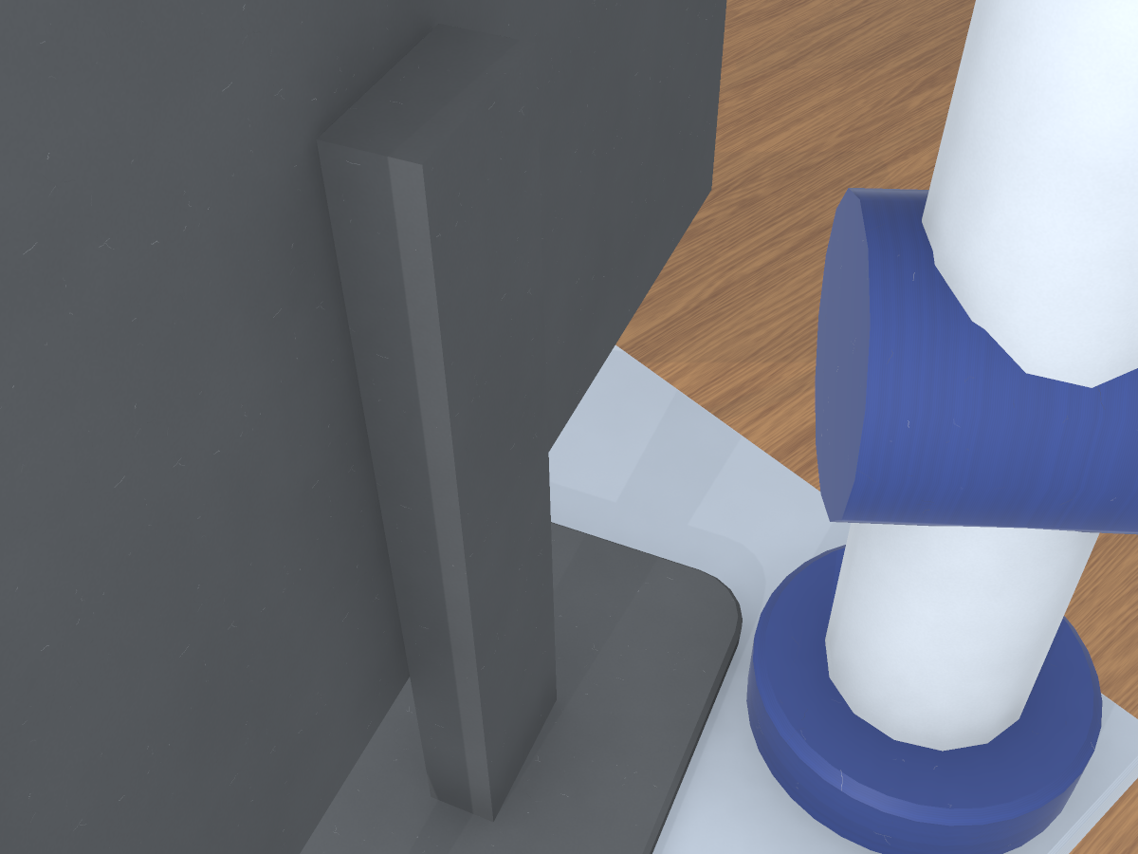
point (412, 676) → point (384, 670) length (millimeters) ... 18
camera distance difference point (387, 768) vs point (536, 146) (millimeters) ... 151
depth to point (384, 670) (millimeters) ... 383
